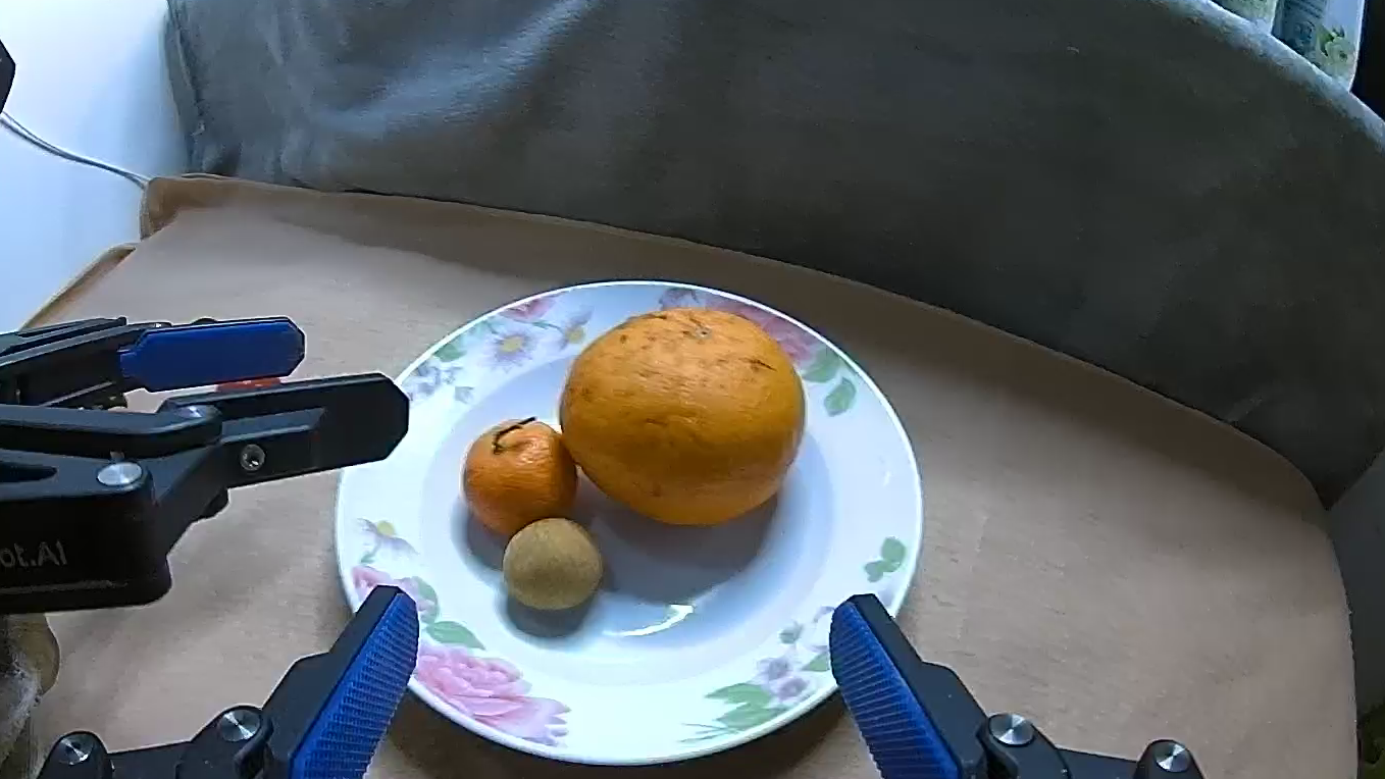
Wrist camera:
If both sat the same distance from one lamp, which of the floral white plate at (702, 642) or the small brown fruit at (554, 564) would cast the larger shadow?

the floral white plate

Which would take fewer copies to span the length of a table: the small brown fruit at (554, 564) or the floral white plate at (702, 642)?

the floral white plate

